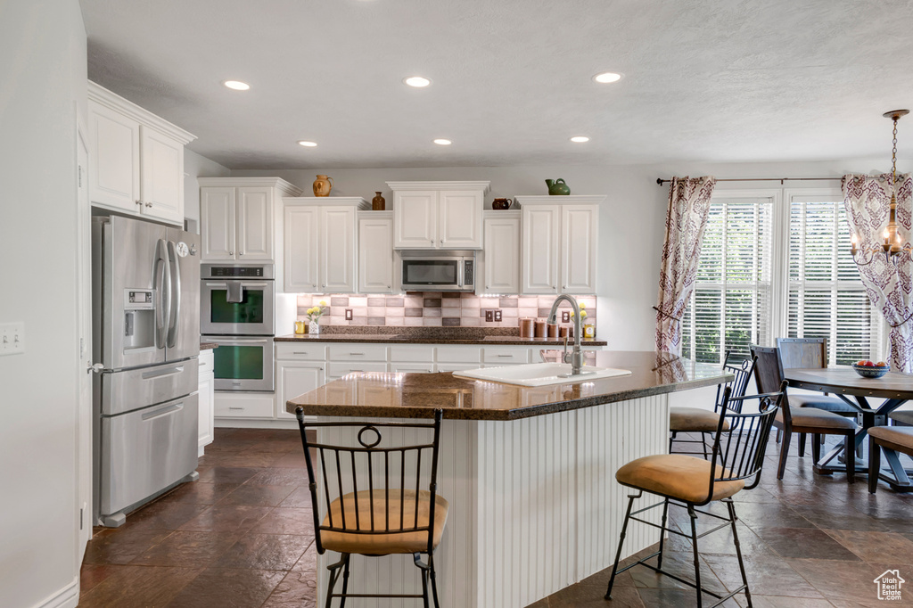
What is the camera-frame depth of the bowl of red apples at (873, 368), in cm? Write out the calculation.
Edge pixels: (853, 368), (889, 368)
Actual span across the view ≈ 26.5 cm
Apparent span = 889 - 853 = 36 px
Focal length ≈ 540 px
Distance from the camera = focal length · actual span / apparent span = 540 · 26.5 / 36 = 397.5 cm
